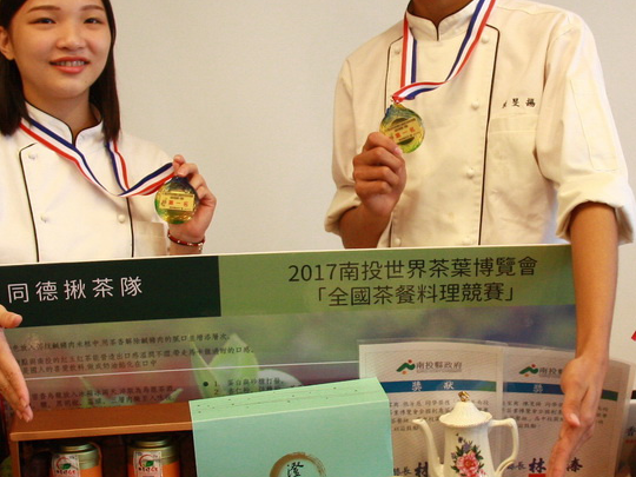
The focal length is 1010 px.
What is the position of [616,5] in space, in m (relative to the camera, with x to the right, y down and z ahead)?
(1.07, -0.83, 3.55)

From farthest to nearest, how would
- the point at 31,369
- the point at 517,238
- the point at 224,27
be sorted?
the point at 224,27, the point at 517,238, the point at 31,369

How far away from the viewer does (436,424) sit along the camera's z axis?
4.78ft

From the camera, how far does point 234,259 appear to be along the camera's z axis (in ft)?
4.72

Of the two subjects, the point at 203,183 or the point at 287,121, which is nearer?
the point at 203,183

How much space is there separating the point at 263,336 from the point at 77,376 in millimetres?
270

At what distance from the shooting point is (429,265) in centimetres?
146

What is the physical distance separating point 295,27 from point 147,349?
2.27 metres

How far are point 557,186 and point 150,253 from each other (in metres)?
0.77

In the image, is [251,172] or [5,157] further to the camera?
[251,172]

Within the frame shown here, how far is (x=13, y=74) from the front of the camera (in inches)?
75.6

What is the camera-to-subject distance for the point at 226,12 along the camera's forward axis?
352 cm

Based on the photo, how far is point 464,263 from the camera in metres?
1.45

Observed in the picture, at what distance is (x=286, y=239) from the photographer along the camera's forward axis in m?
3.64

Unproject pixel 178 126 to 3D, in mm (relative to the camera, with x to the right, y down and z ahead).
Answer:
(-486, -391, 3579)

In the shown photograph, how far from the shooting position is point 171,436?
1385 millimetres

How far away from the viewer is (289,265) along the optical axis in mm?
1447

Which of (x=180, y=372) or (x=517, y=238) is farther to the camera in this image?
(x=517, y=238)

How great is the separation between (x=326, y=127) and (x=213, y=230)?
56cm

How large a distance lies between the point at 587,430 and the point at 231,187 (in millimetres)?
2391

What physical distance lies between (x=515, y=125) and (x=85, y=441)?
2.95ft

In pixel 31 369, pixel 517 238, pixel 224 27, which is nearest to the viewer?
pixel 31 369

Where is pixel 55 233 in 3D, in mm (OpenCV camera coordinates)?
(-474, -8, 1867)
